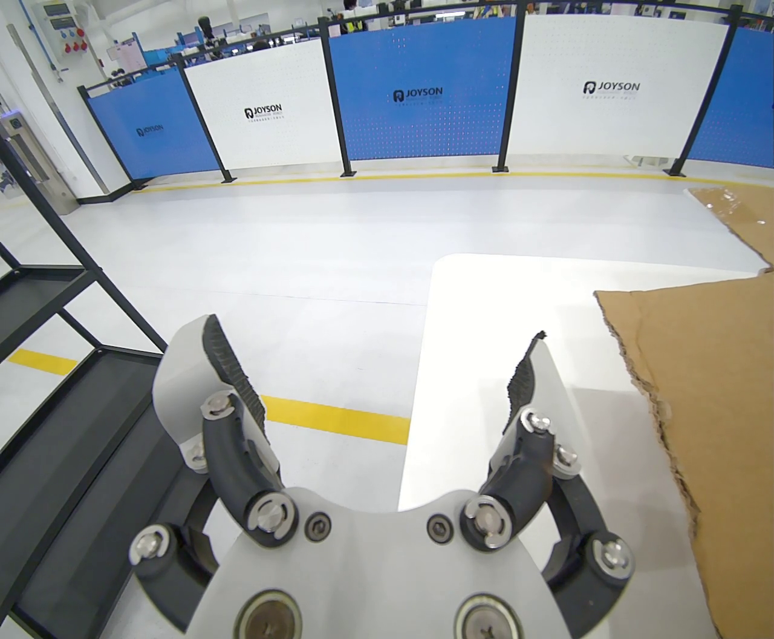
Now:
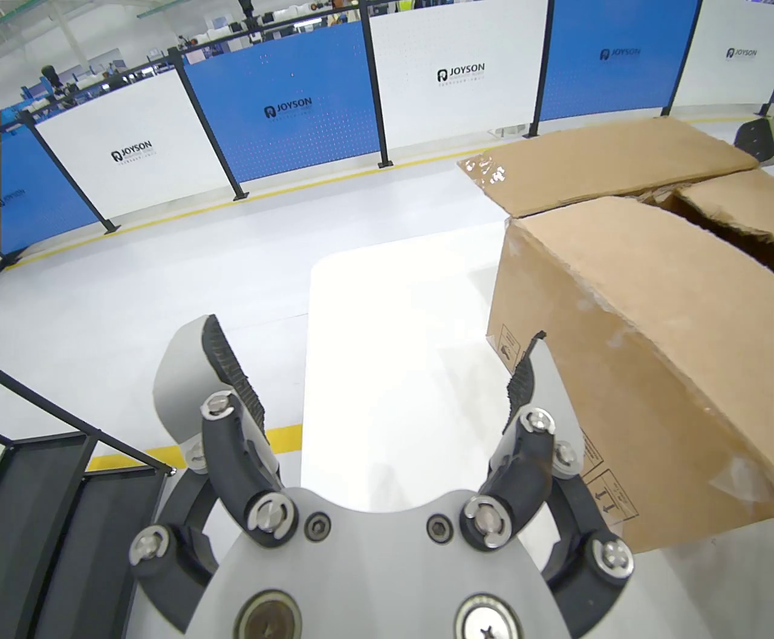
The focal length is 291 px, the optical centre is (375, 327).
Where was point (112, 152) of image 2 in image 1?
[246, 109]
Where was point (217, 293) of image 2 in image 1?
[307, 261]
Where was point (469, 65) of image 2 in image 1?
[622, 82]
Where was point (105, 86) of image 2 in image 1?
[249, 46]
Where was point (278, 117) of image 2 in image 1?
[405, 103]
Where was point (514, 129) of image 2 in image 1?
[654, 161]
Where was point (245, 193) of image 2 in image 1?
[353, 172]
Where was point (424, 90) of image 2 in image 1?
[565, 100]
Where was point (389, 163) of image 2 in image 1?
[505, 169]
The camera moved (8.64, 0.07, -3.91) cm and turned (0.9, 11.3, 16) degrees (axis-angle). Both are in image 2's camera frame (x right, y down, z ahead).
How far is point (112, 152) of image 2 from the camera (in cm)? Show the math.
In image 1: (246, 109)
Lens distortion: too large to triangulate
Estimated depth ≈ 228.8 cm
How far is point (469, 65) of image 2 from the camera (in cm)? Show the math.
In image 1: (622, 82)
Lens distortion: too large to triangulate
Estimated depth ≈ 224.9 cm
